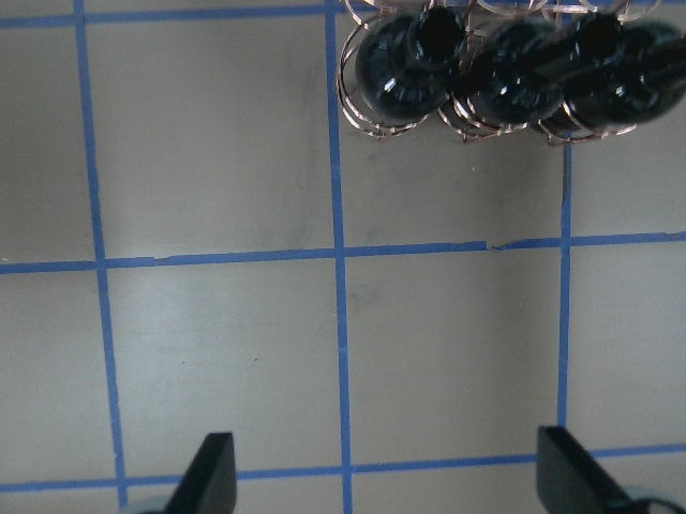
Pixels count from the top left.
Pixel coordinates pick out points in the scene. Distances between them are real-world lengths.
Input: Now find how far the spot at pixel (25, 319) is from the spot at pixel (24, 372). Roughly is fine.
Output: Approximately 57 millimetres.
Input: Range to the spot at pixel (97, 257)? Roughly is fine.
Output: Approximately 506 millimetres.
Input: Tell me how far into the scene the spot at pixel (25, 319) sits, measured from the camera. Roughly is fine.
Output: Approximately 512 millimetres.
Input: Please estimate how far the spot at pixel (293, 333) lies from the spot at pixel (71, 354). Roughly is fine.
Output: Approximately 233 millimetres.
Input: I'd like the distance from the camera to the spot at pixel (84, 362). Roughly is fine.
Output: Approximately 520 millimetres.
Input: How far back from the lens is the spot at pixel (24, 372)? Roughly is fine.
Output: Approximately 519 millimetres.
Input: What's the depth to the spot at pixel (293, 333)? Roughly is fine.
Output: Approximately 524 millimetres.
